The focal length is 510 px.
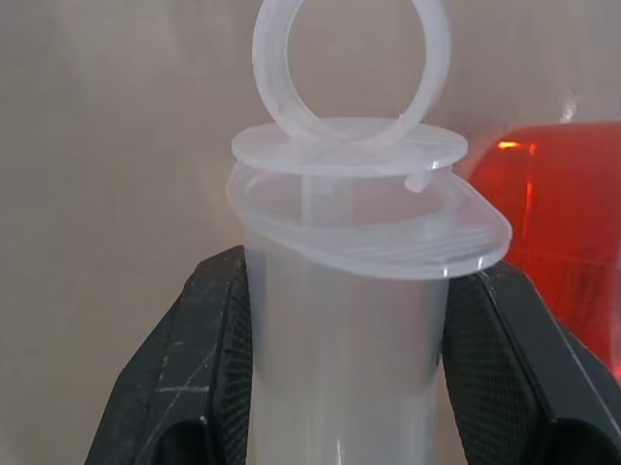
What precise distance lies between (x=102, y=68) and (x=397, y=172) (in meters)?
0.063

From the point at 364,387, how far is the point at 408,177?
0.035 metres

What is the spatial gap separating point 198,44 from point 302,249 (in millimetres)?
58

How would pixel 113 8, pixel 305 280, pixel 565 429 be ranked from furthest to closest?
pixel 113 8 → pixel 305 280 → pixel 565 429

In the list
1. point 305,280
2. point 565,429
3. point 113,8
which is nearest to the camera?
point 565,429

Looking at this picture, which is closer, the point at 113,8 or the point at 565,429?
the point at 565,429

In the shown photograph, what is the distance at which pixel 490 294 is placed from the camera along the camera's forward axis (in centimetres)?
7.4

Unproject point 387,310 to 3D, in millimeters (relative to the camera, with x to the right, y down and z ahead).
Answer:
(12, 12, 80)

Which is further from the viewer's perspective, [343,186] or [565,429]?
[343,186]

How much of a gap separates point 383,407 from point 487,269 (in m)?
0.030

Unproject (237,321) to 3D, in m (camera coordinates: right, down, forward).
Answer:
(-0.011, 0.013, 0.076)

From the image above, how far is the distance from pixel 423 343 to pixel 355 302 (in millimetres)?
14

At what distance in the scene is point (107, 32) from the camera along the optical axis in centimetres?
10.1

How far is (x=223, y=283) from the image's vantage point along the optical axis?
80 mm

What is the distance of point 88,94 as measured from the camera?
0.329 ft

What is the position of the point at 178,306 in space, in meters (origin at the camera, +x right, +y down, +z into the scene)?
(-0.019, 0.011, 0.076)

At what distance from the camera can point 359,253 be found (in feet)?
0.253

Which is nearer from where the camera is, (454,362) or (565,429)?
(565,429)

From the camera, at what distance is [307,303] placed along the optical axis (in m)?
0.082

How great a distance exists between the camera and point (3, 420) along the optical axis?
0.314ft

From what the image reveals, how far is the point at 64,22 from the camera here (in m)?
0.097

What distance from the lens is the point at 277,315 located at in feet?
0.282
